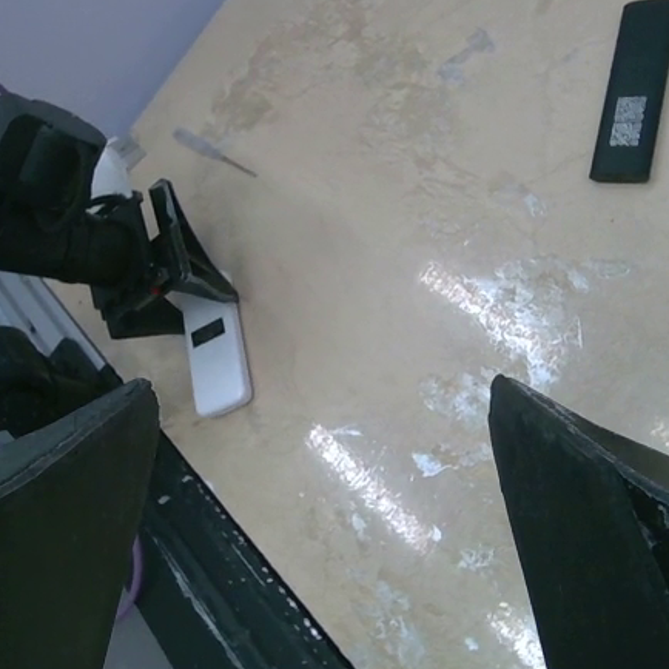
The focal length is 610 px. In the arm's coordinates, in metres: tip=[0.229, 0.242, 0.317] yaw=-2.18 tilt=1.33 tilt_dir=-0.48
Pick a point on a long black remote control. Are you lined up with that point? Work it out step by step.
Long black remote control: pixel (645, 43)
Going straight down, the gripper lands at: (540, 510)
Offset right in the picture: about 0.126 m
Offset up in the picture: about 0.323 m
Picture right, in the arm's axes = (cos(yaw), sin(yaw)) = (cos(-2.18), sin(-2.18)) = (-0.572, -0.820)
Picture up, in the arm's axes = (-sin(yaw), cos(yaw)) = (0.820, -0.572)
Move = offset right * picture right + offset up * picture up = 0.126 * (-0.572, -0.820) + 0.323 * (0.820, -0.572) = (0.193, -0.288) m
Target = tip + move = (0.229, 0.242) + (0.193, -0.288) = (0.422, -0.046) m
Length of the move = sqrt(0.193^2 + (-0.288)^2) = 0.347 m
Lined up (within 0.02 m)? 0.347 >= 0.02, so no
